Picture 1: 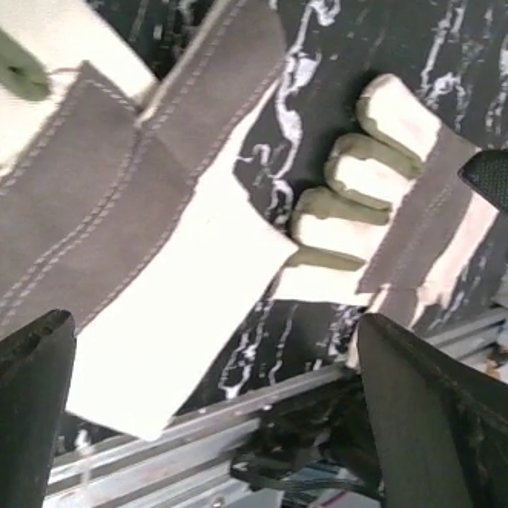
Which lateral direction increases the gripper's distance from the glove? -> left
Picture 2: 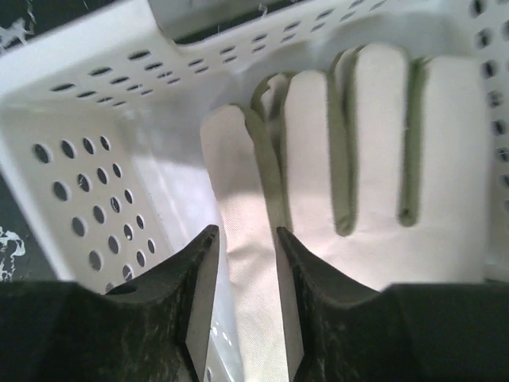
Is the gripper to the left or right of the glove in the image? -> left
